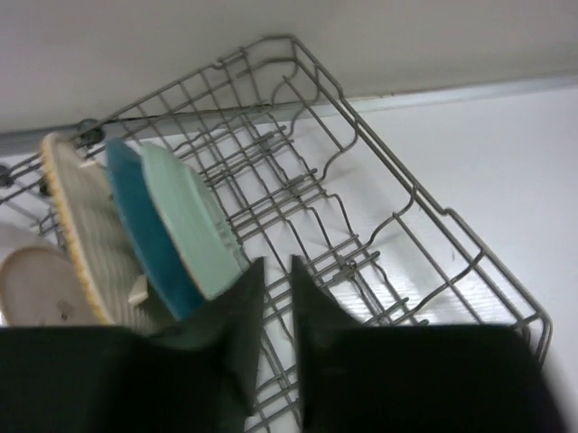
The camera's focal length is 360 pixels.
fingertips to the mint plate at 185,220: 4 in
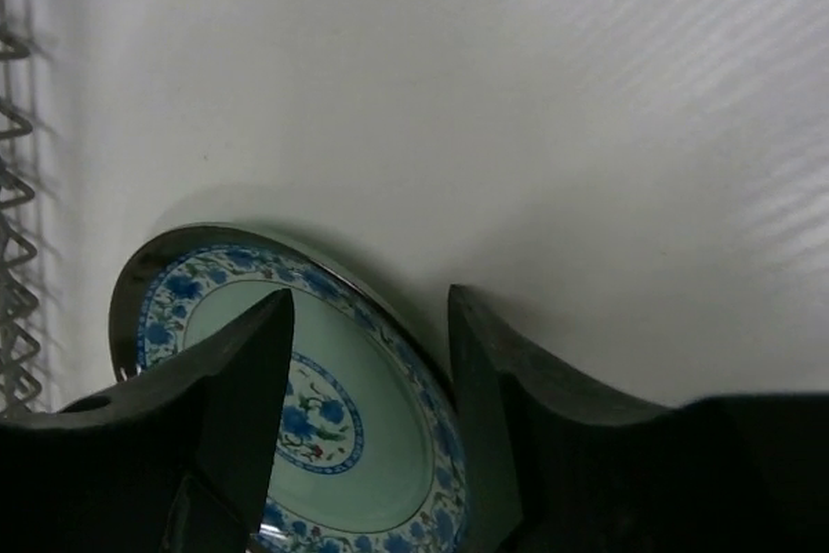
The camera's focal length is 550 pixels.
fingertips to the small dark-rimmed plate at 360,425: 2 in
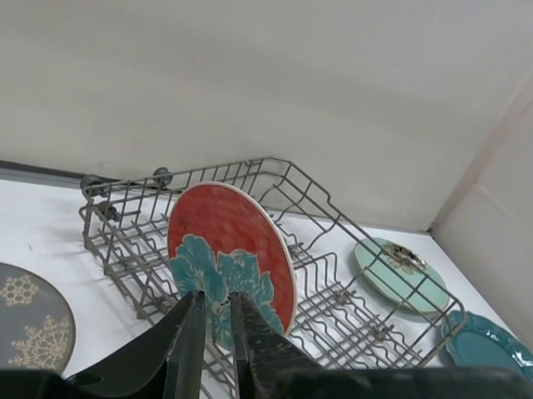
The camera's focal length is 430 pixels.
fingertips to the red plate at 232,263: 13 in
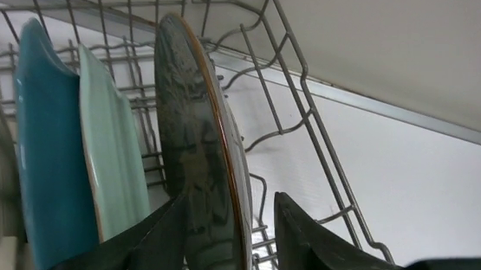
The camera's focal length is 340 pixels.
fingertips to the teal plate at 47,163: 3 in
